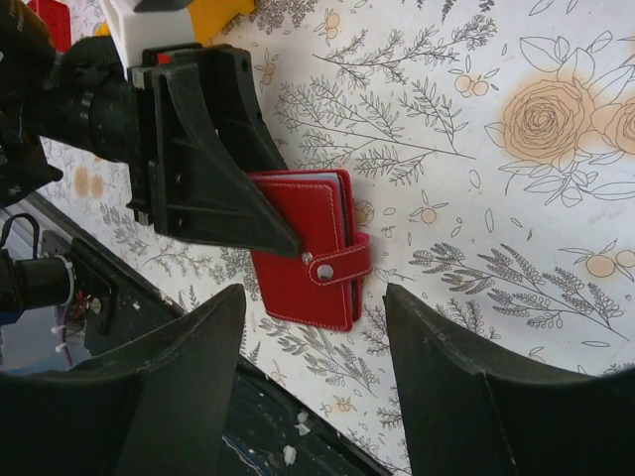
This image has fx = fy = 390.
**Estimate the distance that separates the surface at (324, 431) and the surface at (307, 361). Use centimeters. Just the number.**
5.5

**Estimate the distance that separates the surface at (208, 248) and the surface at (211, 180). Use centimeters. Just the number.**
14.5

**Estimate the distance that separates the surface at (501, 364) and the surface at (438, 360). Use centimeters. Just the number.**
1.5

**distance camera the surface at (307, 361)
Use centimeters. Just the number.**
29.4

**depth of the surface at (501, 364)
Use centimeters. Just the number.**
7.4

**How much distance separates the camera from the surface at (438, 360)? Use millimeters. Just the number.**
86

